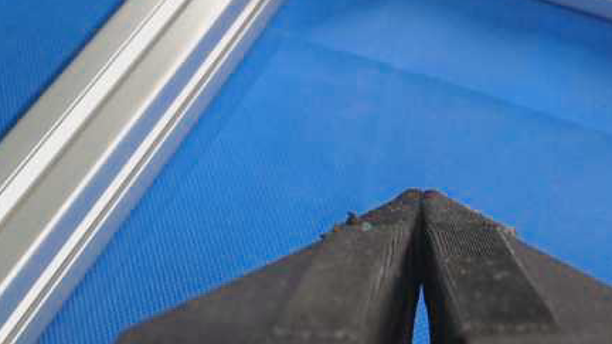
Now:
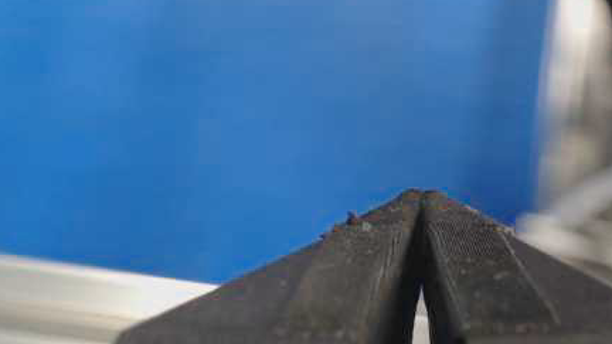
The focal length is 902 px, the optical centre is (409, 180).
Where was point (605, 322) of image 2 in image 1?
on the gripper
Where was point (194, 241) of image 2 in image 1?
out of view
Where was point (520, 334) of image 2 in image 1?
on the gripper
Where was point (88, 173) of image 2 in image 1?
out of view
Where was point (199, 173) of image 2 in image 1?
out of view
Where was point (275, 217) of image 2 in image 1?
out of view
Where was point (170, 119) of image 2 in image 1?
out of view
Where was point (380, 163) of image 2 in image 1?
out of view
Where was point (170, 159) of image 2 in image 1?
out of view
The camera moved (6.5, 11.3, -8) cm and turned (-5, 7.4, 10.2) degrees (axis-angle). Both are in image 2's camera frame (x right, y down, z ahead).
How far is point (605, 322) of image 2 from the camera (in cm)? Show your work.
In image 1: it moves with the camera, so can't triangulate
Depth ≈ 7.9 cm
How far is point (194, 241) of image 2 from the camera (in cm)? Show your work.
In image 1: out of view, so can't triangulate
Depth ≈ 25.2 cm
